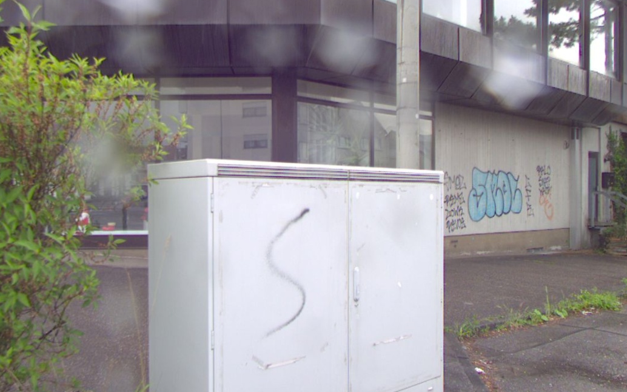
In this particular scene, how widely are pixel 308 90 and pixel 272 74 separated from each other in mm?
2980

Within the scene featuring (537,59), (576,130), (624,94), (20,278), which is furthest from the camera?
(576,130)

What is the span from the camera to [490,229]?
15305mm

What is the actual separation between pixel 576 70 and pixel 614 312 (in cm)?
864

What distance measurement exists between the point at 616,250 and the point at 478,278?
352 inches

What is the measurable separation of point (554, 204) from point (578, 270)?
595 centimetres

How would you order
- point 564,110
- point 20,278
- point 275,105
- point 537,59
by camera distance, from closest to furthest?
point 20,278, point 275,105, point 537,59, point 564,110

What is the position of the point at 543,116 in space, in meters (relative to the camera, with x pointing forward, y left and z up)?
(17.35, -6.32, 2.13)

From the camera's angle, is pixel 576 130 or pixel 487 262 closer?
pixel 487 262

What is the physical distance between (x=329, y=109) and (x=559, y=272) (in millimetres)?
5220

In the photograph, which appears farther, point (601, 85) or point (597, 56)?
point (597, 56)

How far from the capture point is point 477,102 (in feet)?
48.2

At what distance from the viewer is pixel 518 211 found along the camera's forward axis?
1629 centimetres

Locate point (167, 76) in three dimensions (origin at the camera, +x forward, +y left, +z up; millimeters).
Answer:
(10818, 2675, 2103)

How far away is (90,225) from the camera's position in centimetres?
267

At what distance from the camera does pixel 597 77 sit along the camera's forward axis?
16.6m

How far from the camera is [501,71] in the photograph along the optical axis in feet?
42.4

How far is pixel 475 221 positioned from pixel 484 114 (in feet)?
8.29

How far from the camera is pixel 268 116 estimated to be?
10.4m

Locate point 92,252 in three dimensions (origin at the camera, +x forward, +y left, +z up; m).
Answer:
(2.48, 0.94, -0.23)

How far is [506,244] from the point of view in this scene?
622 inches

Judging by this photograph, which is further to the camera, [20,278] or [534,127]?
[534,127]

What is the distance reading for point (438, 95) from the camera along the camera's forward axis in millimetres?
13270
